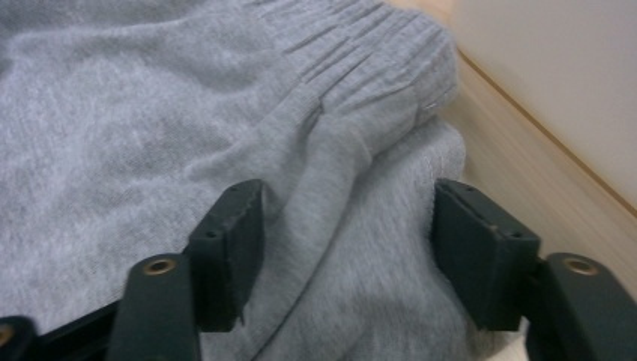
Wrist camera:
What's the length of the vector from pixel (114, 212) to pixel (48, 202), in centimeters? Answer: Around 2cm.
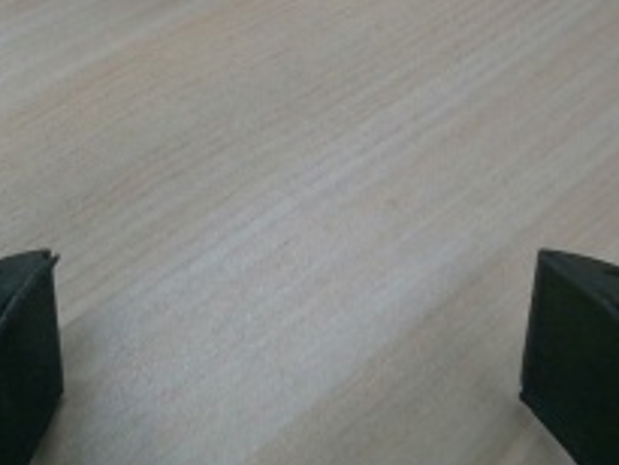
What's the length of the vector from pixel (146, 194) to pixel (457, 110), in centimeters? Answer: Around 7cm.
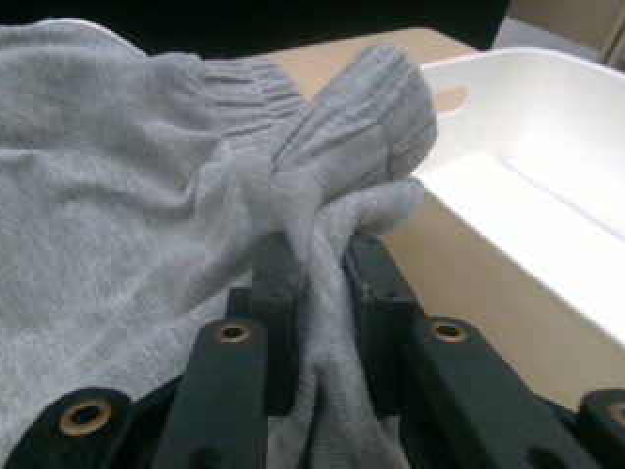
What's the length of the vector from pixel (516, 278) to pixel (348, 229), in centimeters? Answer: Around 10cm.
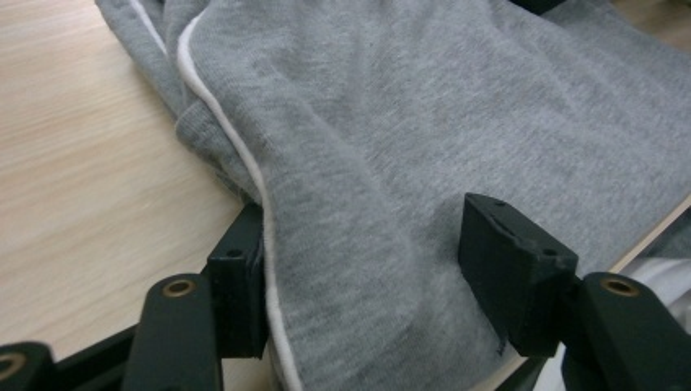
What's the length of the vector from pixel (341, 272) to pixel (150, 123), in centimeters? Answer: Around 10cm.
